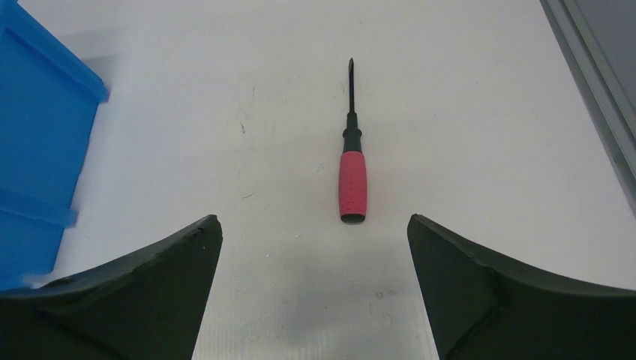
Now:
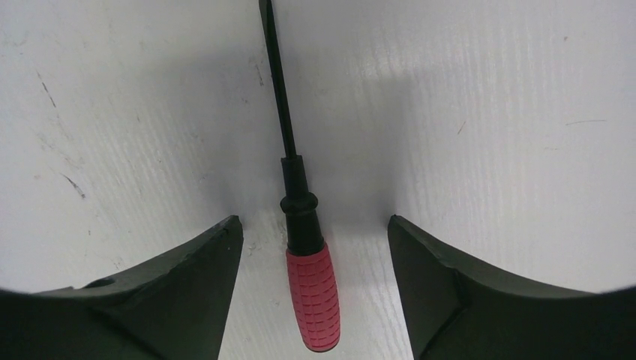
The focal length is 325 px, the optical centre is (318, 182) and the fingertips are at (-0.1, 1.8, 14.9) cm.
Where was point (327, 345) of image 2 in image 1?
[356, 209]
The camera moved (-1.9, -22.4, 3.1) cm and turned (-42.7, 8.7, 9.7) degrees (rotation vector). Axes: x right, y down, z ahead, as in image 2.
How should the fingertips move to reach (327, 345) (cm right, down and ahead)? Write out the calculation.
Match in image 1: (356, 209)
Lens distortion: small
Corrected for the turn = (356, 209) rotated by (42.7, -8.7, -9.7) degrees = (287, -74)
Disparity in y = -74 - 345 = -419 px
Pixels from centre = -74 - 182 = -256 px
Depth = (focal length * move down - pixels from centre * move ahead) / disparity = (325 * (-22.4) - (-256) * 3.1) / (-419) = (-7280 - (-793.6)) / (-419) = -6486.4 / (-419) = 15.5 cm
Right of the camera = (x - centre x) * depth / focal length = (327 - 318) * 15.5 / 325 = 0.4 cm
Down from the camera = (y - centre y) * depth / focal length = (345 - 182) * 15.5 / 325 = 7.8 cm
Offset = (right, down, depth) - fingertips = (0.4, 7.8, 15.5) - (-0.1, 1.8, 14.9) = (0.5, 6.0, 0.6) cm
Between the fingers? no
